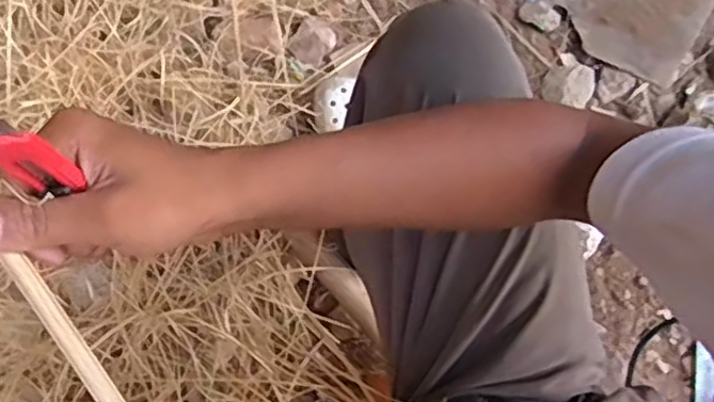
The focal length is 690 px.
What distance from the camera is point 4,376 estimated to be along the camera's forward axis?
2.564 feet

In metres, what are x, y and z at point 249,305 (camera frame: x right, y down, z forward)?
(-0.135, 0.129, 0.831)

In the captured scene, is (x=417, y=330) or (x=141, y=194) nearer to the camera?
(x=141, y=194)

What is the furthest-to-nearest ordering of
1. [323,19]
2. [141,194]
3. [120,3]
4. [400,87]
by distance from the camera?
[323,19], [120,3], [400,87], [141,194]

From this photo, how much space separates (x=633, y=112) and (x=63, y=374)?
83.7cm

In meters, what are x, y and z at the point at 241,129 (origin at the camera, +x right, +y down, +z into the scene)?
(-0.148, -0.089, 0.860)

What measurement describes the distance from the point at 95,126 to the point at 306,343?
59.0 centimetres

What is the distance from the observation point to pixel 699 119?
101.7 cm

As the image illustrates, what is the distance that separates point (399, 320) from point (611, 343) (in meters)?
0.485

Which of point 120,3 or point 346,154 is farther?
point 120,3

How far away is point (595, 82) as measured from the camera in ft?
3.296

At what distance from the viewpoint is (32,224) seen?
0.894ft

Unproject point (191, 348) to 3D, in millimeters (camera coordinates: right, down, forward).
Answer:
(-205, 181, 820)

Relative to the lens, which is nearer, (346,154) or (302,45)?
(346,154)

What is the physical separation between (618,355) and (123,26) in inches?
30.20

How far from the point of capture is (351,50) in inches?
37.77

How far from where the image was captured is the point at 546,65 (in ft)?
3.322

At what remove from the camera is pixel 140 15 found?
0.896m

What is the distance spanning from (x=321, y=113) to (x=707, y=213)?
1.952 feet

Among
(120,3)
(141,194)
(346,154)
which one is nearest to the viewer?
(141,194)

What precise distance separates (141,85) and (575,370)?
59.9cm

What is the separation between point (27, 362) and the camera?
790mm

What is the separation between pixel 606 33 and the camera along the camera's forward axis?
1.049 m
